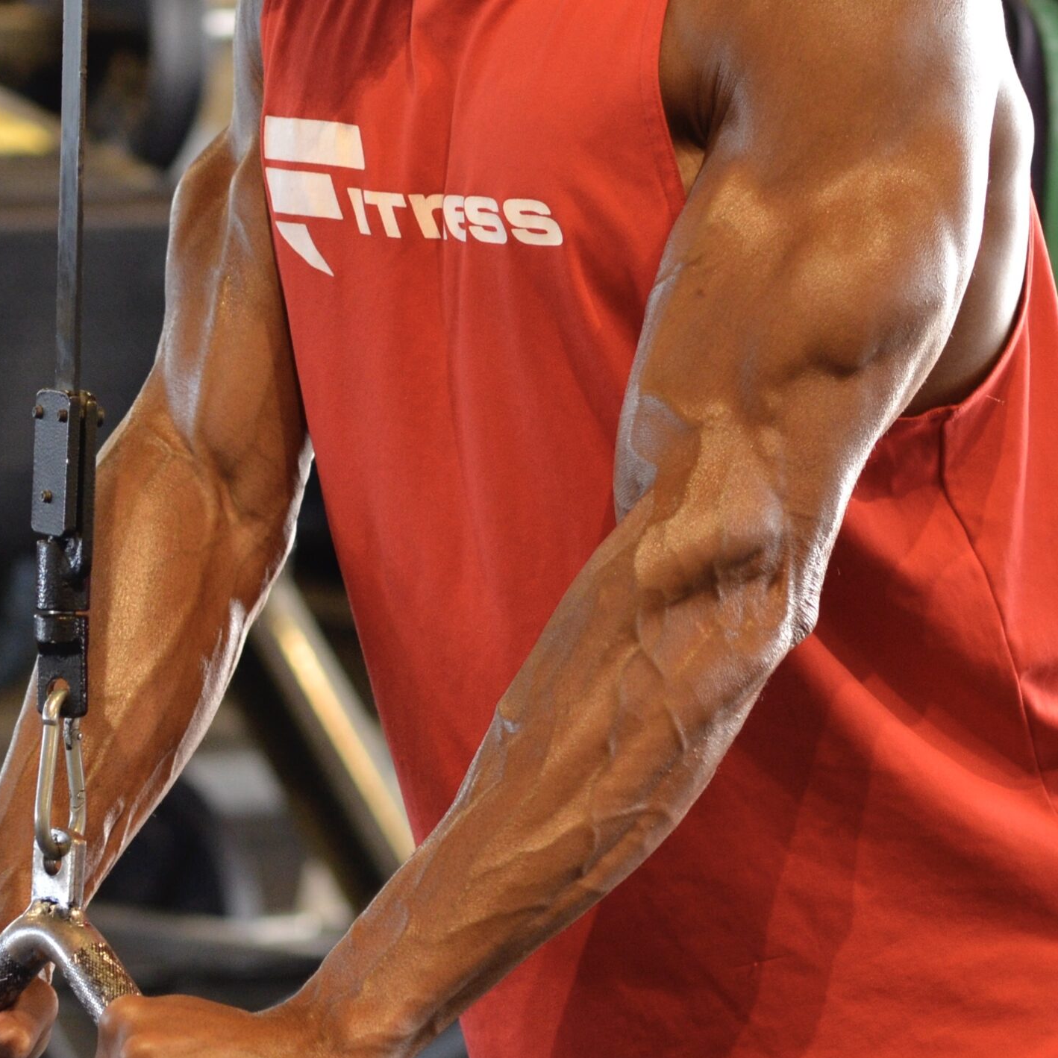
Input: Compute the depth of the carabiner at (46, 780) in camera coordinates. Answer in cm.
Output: Approx. 142.3 cm
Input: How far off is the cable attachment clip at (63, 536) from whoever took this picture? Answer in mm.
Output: Approx. 1444 mm
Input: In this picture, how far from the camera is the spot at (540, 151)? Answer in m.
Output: Approx. 1.411 m
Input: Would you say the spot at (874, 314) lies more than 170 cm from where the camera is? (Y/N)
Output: N
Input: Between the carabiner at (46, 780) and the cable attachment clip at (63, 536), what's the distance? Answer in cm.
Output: Approx. 12.3 cm
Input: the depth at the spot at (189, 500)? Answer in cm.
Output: Approx. 164.0 cm
